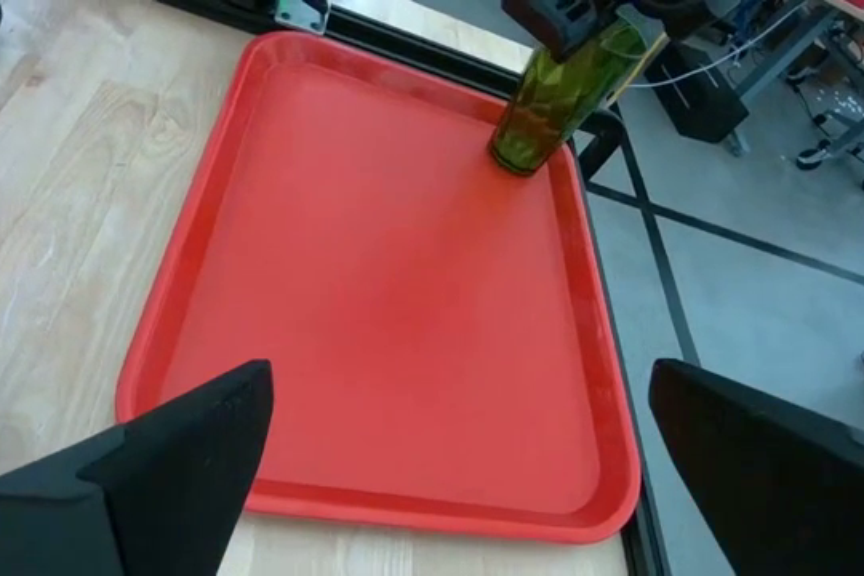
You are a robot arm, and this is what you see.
Q: The red tray less wide than 77 cm?
A: Yes
Q: what depth is the red tray at
Report lengths in centimeters.
A: Roughly 41.3 cm from the viewpoint.
